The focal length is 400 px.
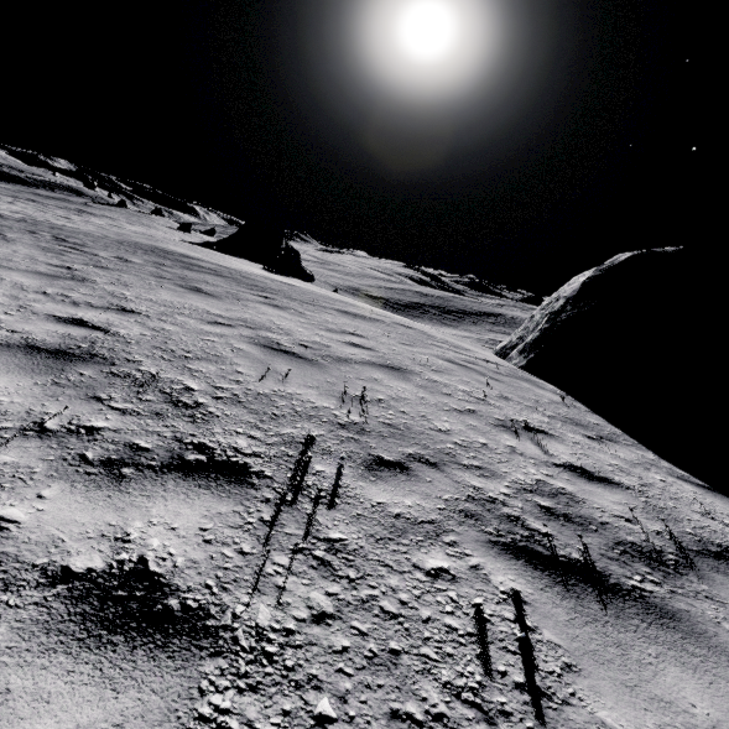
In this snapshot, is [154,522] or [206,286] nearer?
[154,522]

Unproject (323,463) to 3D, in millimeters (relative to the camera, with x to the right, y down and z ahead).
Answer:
(-308, 740, 2929)

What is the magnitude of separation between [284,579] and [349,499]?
84 centimetres

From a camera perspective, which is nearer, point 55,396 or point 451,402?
point 55,396

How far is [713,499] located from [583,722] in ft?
14.9

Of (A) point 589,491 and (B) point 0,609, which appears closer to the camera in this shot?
(B) point 0,609

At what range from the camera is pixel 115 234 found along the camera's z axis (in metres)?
18.2

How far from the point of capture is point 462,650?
1669mm

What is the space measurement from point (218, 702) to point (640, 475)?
5.00 m

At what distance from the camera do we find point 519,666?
1671 mm

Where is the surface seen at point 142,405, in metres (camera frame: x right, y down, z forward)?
(-1.73, 0.32, 3.04)

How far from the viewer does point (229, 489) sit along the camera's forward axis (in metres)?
2.31

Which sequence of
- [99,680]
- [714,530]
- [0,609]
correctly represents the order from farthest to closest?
1. [714,530]
2. [0,609]
3. [99,680]

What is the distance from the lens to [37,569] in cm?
148

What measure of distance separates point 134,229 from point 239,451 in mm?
28155

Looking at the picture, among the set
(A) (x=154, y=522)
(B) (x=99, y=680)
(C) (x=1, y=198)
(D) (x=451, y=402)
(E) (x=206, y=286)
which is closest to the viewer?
(B) (x=99, y=680)

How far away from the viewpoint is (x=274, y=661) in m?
1.39

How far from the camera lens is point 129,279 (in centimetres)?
794

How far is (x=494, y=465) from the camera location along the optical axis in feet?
12.1

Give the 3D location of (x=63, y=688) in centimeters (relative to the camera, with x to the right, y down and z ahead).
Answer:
(-90, 97, 114)

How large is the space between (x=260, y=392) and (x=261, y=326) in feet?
10.2

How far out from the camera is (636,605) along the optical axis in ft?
7.56

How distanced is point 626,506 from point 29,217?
2284 cm
